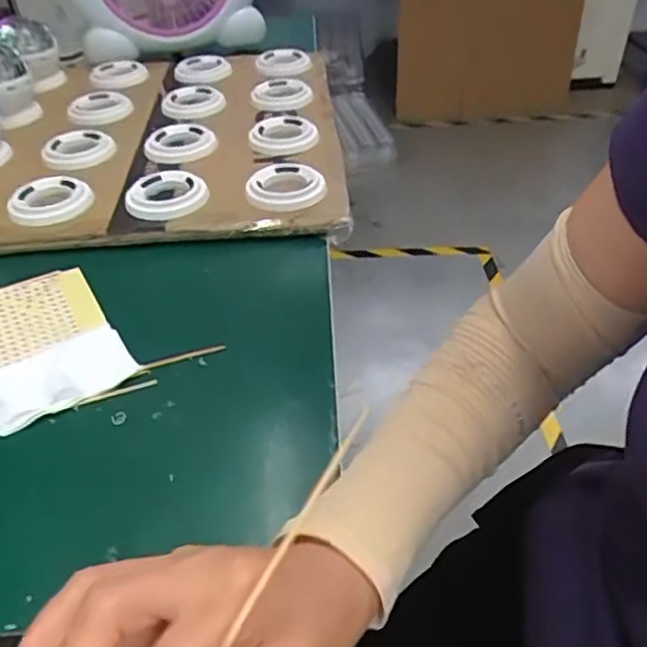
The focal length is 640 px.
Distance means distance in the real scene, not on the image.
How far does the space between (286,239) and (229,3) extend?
583 millimetres

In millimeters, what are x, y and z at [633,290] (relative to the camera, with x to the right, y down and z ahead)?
(147, -16, 302)

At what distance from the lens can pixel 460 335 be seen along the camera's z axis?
0.370 metres

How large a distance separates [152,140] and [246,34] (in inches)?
18.63

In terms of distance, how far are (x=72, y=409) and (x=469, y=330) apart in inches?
9.90

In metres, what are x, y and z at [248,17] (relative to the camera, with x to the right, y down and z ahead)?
(-0.119, -0.486, 1.011)

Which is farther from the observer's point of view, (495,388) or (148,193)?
(148,193)

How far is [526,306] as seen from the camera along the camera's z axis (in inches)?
13.86

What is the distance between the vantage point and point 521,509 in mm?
438

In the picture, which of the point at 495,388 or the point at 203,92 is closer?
the point at 495,388

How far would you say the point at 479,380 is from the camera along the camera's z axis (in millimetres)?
347

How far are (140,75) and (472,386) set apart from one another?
30.94 inches

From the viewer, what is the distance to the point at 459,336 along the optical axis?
0.371 metres

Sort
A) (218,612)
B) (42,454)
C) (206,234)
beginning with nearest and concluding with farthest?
1. (218,612)
2. (42,454)
3. (206,234)

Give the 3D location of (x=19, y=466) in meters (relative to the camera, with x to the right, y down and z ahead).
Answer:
(-0.180, 0.085, 0.377)

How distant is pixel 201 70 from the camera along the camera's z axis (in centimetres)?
90.9

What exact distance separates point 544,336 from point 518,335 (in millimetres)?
13

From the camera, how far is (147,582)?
8.54 inches

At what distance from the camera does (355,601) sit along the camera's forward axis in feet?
0.834

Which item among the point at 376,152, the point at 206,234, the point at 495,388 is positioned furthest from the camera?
the point at 376,152

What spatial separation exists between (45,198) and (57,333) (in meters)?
0.188

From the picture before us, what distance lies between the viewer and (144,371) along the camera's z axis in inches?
16.83
